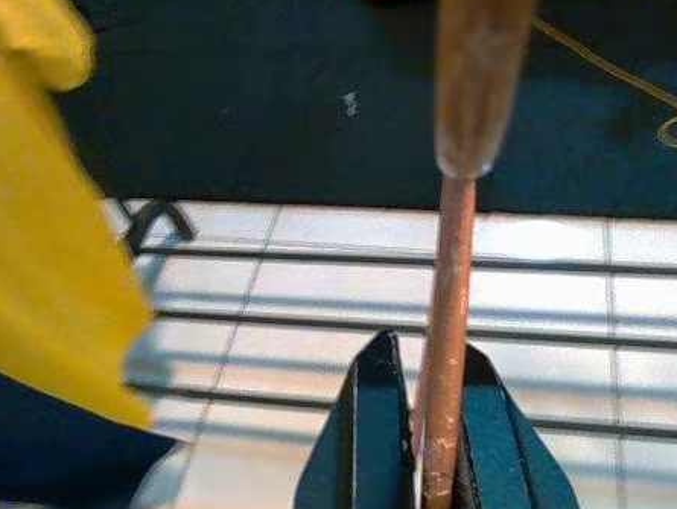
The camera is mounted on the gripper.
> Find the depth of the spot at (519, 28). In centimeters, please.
6.4
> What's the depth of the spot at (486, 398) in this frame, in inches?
3.2
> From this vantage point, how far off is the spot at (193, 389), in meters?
0.863
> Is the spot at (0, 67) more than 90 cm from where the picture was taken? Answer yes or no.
No.
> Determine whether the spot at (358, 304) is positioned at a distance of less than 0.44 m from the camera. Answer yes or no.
No.
